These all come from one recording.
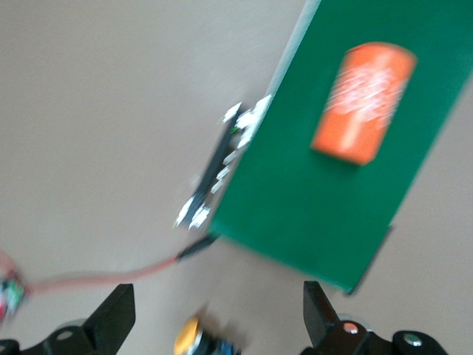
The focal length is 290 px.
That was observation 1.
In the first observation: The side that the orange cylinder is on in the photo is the right.
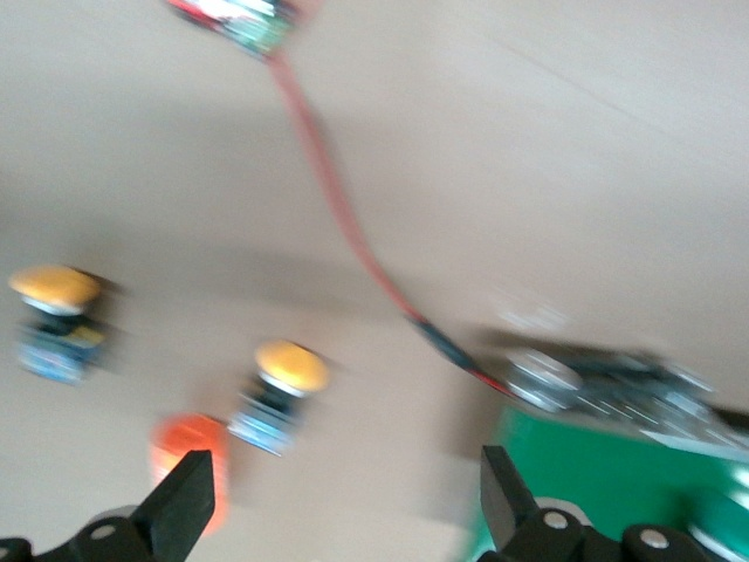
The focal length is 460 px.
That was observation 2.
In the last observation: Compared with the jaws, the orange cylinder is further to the left in the image.
